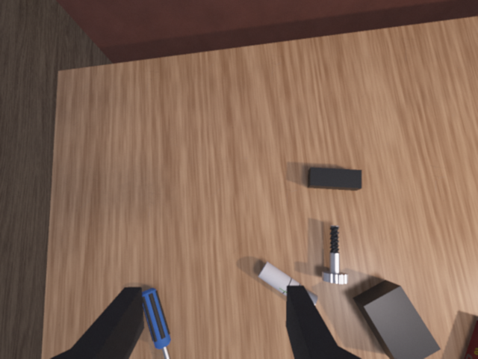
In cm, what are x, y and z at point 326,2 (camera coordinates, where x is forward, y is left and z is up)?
(48.8, -16.2, 32.6)

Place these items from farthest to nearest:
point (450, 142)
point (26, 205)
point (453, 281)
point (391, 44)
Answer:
point (26, 205), point (391, 44), point (450, 142), point (453, 281)

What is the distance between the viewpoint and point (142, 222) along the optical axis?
1.169 feet

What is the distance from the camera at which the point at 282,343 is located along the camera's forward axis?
314 millimetres

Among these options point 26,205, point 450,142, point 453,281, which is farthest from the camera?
point 26,205

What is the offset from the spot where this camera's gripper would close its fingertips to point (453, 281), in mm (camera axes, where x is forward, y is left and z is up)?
(202, -261, -67)

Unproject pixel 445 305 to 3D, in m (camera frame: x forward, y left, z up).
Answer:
(0.307, -0.239, -0.146)

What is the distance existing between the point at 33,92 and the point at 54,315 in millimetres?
1539

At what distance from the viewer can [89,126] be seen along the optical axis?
390mm

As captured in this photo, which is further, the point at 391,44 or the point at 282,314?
the point at 391,44

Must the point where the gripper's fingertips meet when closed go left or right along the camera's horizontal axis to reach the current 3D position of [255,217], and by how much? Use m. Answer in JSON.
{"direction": "right", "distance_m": 0.032}

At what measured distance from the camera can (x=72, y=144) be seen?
38.8 centimetres

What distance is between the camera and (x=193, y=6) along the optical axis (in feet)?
1.552

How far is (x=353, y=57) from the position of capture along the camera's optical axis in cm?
37.4

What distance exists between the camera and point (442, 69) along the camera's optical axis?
360 millimetres

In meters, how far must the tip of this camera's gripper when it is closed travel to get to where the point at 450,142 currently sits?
0.379

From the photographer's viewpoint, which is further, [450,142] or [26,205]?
[26,205]

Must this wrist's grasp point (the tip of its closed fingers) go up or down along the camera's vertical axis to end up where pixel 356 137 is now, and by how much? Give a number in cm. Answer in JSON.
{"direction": "up", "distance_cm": 10.9}

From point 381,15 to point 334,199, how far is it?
43.3 cm

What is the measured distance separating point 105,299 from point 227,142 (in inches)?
10.24

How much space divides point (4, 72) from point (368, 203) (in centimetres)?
195.8

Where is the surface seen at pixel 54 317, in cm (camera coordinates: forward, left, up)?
(34.3, 23.8, -17.9)

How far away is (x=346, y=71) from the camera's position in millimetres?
371

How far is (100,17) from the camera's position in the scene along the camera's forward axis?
1.577 feet

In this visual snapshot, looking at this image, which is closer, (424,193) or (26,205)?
(424,193)

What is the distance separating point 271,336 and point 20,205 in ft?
4.942

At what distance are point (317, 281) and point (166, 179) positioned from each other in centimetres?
23.6
